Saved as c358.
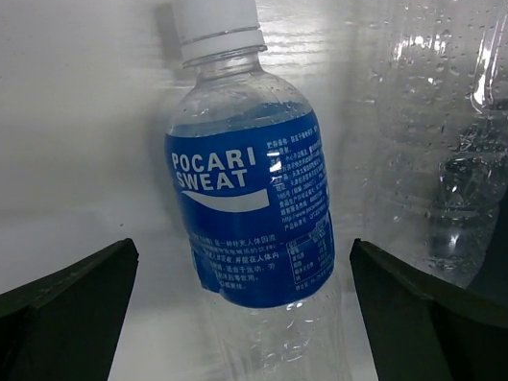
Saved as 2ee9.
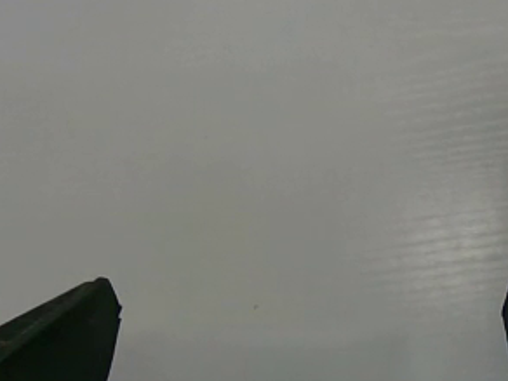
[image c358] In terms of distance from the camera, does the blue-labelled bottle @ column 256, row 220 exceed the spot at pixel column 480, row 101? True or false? False
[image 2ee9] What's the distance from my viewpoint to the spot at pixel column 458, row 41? 28.0cm
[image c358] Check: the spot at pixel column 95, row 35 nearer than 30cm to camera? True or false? True
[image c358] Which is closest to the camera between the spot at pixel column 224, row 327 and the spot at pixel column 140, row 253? The spot at pixel column 140, row 253
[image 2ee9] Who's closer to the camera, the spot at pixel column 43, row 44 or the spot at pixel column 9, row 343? The spot at pixel column 9, row 343
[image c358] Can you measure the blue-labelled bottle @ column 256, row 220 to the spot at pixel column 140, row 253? 8.0cm
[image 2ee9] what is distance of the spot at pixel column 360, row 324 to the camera 26.4cm
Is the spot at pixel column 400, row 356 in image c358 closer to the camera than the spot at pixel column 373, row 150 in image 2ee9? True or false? True
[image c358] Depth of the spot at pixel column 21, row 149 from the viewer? 15.3cm
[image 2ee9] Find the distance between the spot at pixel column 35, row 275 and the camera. 28.5cm
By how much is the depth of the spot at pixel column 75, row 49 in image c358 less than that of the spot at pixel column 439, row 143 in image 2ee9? 12.5cm
